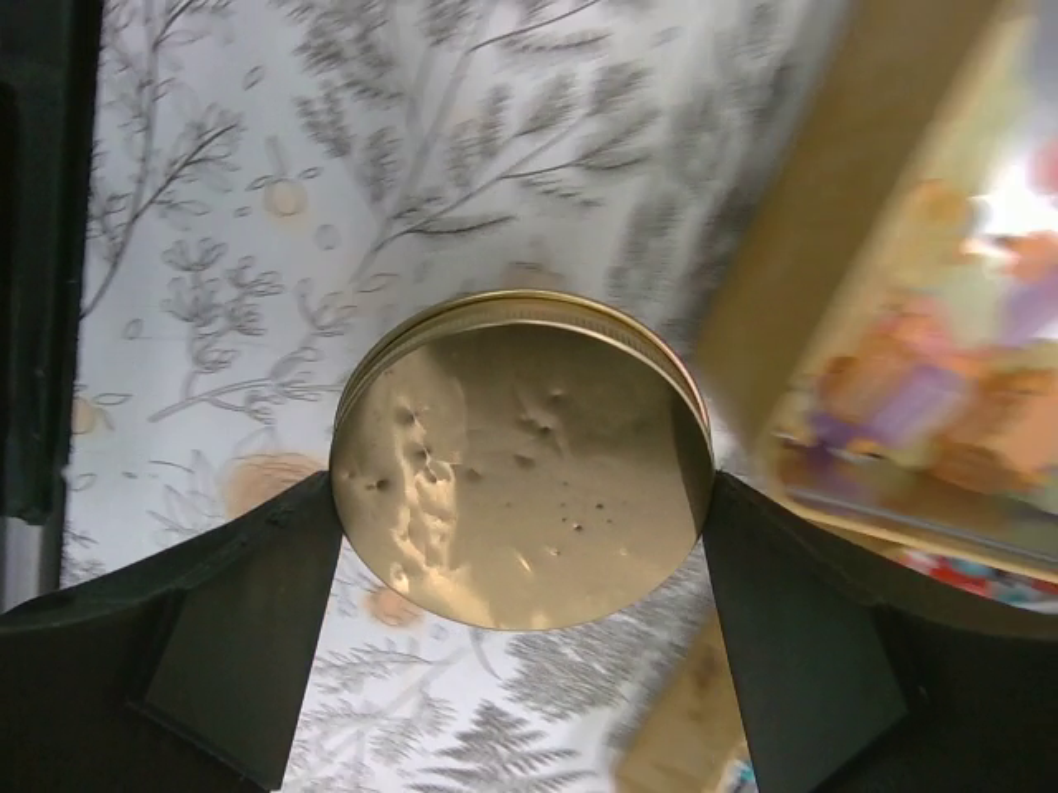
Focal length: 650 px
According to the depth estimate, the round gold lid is 13 centimetres from the camera.
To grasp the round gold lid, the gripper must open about 8 centimetres.
